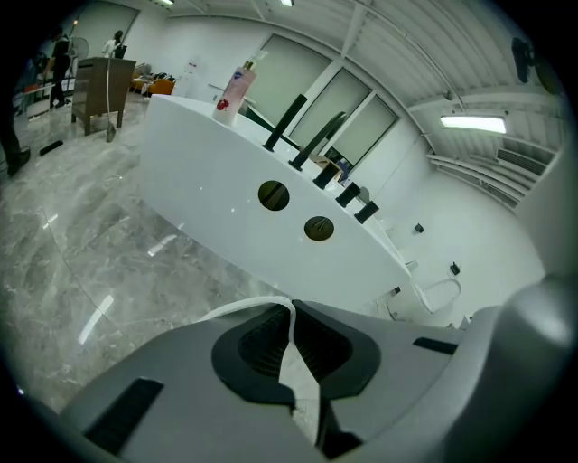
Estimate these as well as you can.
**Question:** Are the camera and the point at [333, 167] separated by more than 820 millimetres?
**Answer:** No

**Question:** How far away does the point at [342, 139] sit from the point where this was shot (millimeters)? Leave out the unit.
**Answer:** 2580

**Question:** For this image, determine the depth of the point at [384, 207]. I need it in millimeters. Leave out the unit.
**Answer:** 3125

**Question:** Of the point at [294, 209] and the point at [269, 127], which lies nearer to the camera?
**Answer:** point at [294, 209]

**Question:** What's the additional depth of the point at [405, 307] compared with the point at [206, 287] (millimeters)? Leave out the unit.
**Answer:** 639

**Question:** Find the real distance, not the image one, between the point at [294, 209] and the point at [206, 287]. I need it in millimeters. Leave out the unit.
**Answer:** 528

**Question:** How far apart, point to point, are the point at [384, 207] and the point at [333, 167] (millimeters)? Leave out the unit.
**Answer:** 3642

